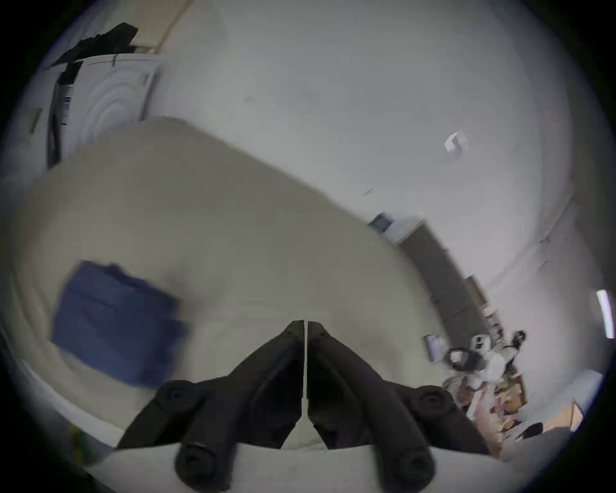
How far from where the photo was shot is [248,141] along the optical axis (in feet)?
2.92

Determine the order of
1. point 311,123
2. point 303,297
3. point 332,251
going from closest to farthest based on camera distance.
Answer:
point 303,297 → point 332,251 → point 311,123

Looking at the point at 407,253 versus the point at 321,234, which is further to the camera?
the point at 407,253

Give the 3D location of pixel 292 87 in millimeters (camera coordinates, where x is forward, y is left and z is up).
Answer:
(713, 82, 845)

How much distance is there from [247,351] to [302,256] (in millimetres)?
347

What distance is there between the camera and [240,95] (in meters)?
0.71

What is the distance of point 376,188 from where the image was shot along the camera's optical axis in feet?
3.93

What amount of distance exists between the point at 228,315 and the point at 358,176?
3.682 ft

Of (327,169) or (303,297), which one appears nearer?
(303,297)

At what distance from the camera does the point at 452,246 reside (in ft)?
5.80

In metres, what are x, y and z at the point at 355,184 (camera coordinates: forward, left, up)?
(1.164, -0.318, 0.430)

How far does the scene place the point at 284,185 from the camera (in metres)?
0.89

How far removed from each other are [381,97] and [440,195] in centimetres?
98.8

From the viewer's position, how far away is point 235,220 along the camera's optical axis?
493mm

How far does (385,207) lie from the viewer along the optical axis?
1.32 meters

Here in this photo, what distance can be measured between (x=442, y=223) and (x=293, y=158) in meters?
1.54

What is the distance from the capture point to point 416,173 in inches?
44.68

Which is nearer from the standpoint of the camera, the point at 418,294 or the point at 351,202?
the point at 418,294

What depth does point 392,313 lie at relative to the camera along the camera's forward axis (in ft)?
2.31

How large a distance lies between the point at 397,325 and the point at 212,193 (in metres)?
0.86

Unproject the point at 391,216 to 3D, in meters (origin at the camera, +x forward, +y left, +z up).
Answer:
(1.382, -0.679, 0.256)

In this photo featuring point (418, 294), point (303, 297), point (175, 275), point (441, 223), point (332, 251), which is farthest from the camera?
point (441, 223)

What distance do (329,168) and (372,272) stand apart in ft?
2.23
